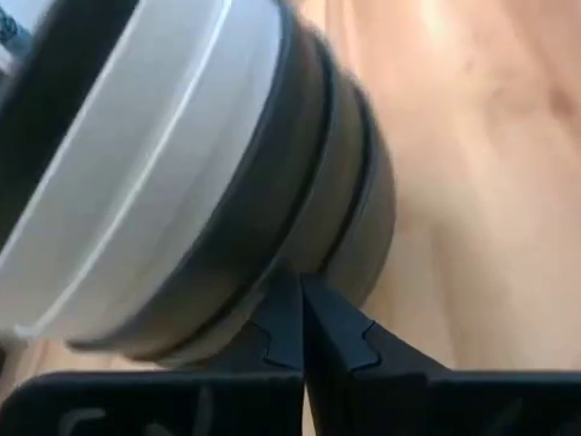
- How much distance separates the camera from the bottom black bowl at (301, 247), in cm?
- Its depth is about 11.7 centimetres.
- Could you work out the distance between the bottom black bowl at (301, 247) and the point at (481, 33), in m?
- roughly 0.199 metres
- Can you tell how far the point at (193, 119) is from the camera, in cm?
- Depth: 8.9 centimetres.
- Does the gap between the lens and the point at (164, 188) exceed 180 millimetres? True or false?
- False
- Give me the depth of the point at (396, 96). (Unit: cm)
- Its depth is about 25.4 centimetres.
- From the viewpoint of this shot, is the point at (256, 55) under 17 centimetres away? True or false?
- True
